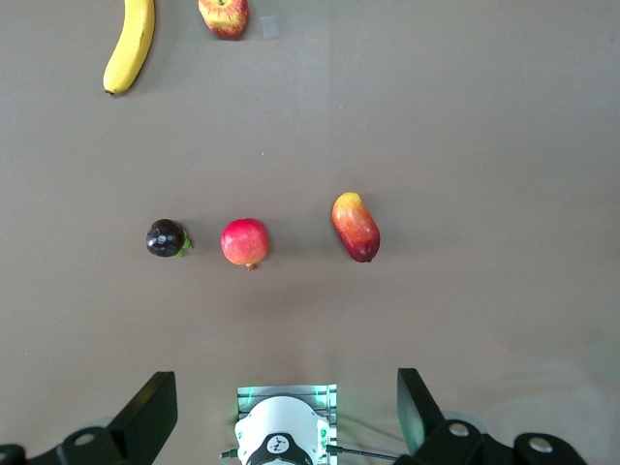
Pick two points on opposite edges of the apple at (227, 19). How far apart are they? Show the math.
Physical size ≈ 6.1 cm
Endpoints: (203, 19), (248, 19)
Apparent size = 248 − 203 = 45 px
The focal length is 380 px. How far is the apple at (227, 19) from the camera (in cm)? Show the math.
Distance = focal length × physical size / apparent size = 380 × 6.1 / 45 = 51.5 cm
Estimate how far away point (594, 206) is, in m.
0.662
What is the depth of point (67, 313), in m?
0.679
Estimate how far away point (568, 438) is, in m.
0.798
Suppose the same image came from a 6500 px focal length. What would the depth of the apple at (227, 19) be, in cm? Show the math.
Distance = focal length × physical size / apparent size = 6500 × 6.1 / 45 = 881.1 cm
